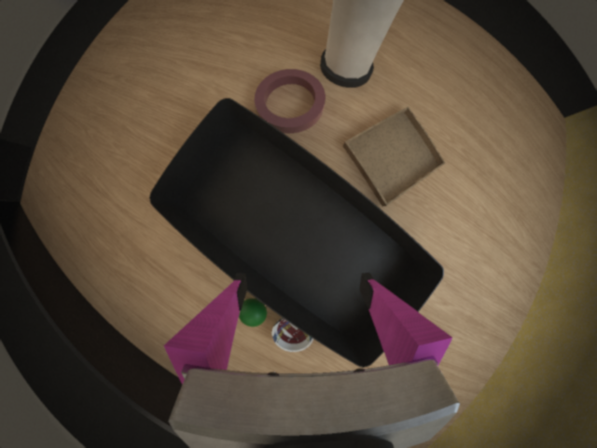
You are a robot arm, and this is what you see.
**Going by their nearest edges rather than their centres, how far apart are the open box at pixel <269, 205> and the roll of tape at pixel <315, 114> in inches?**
0.7in.

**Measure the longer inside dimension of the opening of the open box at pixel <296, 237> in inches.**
14.0in.

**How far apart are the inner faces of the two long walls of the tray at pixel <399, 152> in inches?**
4.1in.

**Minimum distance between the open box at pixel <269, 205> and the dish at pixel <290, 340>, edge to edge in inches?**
0.2in.

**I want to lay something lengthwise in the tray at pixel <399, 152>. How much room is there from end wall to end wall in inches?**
4.9in.

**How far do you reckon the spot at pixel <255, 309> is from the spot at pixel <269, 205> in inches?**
5.8in.

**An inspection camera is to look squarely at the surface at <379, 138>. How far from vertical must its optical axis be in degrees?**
0 degrees.

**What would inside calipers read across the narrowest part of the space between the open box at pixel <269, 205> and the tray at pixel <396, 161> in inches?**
1.0in.

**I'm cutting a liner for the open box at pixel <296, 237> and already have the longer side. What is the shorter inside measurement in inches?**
6.4in.

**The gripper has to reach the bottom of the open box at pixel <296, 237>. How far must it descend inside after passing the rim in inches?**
3.3in.

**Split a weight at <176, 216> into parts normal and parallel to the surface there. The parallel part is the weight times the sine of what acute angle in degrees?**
90 degrees.

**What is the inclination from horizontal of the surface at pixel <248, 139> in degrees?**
0 degrees.

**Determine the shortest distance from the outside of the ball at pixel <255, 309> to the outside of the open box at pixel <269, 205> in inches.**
1.0in.

